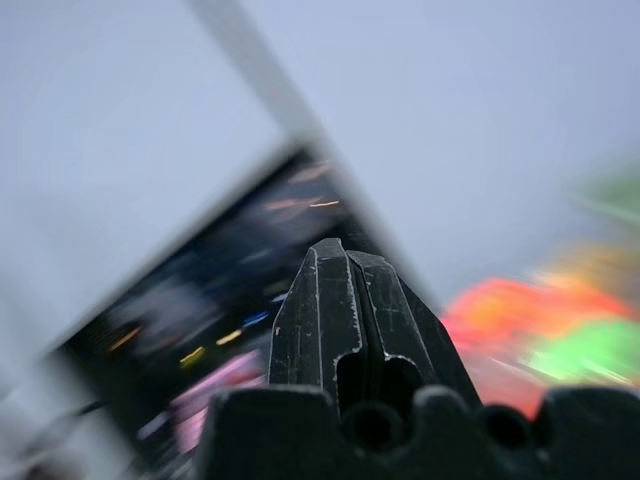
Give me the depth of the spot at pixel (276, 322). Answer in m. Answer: It's roughly 0.077 m from the lens.
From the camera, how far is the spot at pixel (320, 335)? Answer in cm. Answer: Roughly 6.4 cm from the viewpoint.
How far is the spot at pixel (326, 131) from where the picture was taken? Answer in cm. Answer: Somewhere near 83.1 cm.
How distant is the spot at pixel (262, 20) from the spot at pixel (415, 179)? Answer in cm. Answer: They're about 44.7 cm apart.
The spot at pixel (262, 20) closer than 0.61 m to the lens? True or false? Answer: false
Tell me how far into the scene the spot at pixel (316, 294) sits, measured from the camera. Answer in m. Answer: 0.072 m from the camera.
